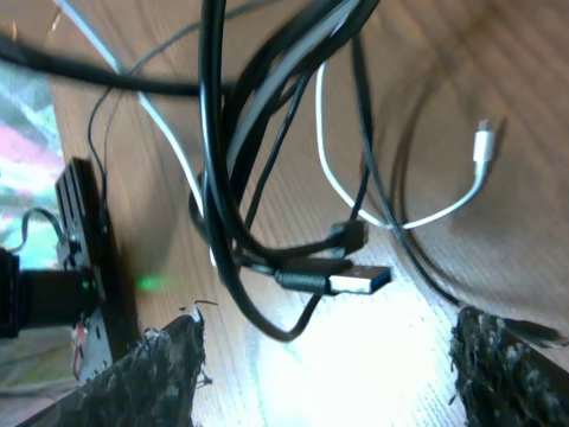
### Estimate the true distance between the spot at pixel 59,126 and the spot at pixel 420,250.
63.1 cm

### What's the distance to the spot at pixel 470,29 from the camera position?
23.3 cm

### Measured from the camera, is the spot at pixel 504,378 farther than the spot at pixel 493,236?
no

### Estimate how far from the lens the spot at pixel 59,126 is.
65.0 cm

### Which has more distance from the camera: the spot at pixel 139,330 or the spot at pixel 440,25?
the spot at pixel 139,330

